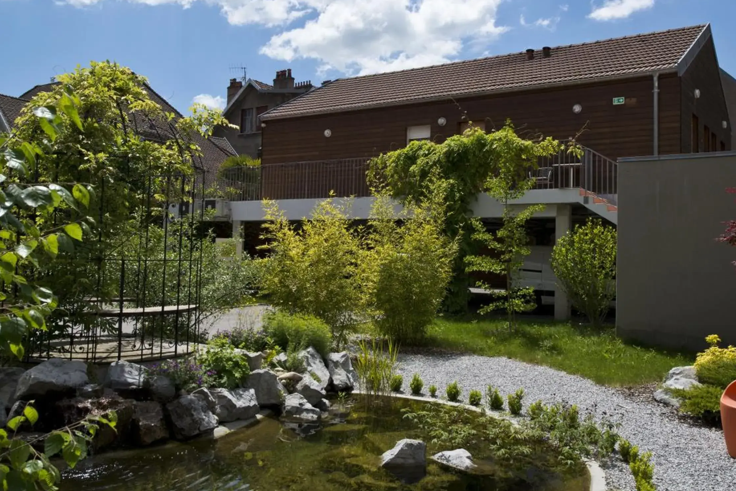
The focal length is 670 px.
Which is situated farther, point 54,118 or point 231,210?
point 231,210

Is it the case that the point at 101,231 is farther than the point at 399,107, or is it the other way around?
the point at 399,107

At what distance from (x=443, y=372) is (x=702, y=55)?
42.8 feet

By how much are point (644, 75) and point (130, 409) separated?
45.3ft

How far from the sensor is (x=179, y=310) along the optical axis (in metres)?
7.31

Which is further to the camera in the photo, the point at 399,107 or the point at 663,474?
the point at 399,107

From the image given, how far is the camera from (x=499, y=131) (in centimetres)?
1507

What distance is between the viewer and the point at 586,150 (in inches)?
564

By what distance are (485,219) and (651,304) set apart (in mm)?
6131

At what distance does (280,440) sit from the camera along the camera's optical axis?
6.59 meters

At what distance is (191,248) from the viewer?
8453 millimetres

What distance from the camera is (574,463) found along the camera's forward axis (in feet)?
18.5

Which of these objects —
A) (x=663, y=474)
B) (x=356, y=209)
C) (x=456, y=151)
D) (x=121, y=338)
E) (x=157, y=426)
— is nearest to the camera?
(x=663, y=474)

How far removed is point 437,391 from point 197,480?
12.0 ft

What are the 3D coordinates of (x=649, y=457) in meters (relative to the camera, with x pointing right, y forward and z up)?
(2.17, 5.14, -1.64)

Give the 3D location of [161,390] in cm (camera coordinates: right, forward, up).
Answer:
(-202, 681, -142)

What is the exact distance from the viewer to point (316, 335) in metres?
9.16

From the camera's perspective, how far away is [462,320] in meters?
13.4

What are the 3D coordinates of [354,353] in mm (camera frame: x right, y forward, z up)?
(-192, 10426, -1656)

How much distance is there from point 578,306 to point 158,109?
8.09 metres

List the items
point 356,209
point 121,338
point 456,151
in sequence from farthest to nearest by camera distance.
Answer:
point 356,209 → point 456,151 → point 121,338

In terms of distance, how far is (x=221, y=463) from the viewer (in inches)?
233

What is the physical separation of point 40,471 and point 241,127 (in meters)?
31.9
